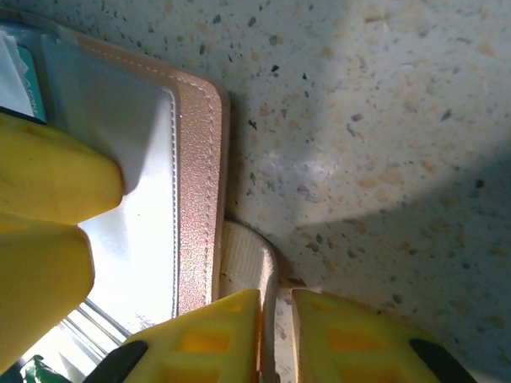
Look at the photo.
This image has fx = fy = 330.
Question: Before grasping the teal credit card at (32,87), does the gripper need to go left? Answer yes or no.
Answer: Yes.

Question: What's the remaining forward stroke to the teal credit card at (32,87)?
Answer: Roughly 0.061 m.

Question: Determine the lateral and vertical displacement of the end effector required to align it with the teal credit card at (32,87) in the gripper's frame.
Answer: Left 0.094 m, then up 0.050 m.

